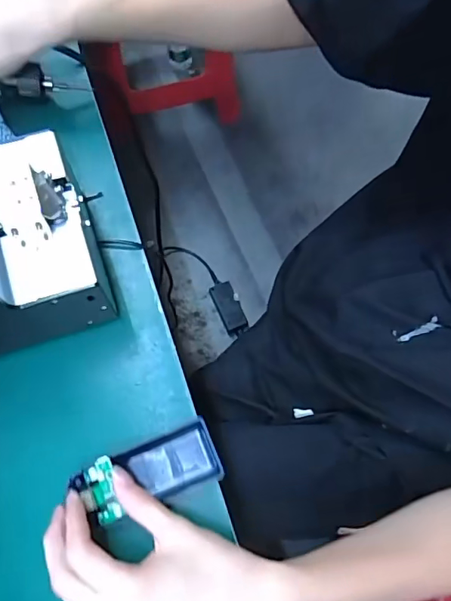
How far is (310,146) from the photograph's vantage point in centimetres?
129.1

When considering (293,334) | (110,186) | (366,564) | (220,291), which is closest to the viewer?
(366,564)

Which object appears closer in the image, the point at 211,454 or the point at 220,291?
the point at 211,454

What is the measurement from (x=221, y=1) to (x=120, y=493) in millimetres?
396

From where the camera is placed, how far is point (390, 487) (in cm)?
46.2

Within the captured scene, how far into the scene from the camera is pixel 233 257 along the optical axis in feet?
3.99

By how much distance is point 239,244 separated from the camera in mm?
1225

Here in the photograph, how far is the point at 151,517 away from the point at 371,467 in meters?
0.24

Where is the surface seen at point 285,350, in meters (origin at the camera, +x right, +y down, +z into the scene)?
(0.062, 0.052, 0.499)

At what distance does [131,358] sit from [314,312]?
21.0 centimetres

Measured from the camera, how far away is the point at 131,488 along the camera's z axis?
32.0 centimetres

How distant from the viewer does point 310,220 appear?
1266mm

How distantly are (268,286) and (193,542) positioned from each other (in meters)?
0.90

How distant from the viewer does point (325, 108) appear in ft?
4.19

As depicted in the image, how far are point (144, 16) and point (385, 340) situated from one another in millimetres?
353

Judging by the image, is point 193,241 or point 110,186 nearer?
point 110,186

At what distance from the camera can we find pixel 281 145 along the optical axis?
1259 millimetres

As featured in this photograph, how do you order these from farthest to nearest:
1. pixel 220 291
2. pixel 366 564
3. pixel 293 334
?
pixel 220 291, pixel 293 334, pixel 366 564

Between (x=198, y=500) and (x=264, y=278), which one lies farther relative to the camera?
(x=264, y=278)

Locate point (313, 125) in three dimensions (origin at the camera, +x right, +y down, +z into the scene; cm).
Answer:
(23.2, -46.2, 128.3)

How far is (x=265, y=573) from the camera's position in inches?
11.50

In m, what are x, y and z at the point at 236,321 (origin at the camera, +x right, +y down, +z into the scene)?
(0.027, 0.049, 1.132)

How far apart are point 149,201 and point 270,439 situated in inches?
33.40
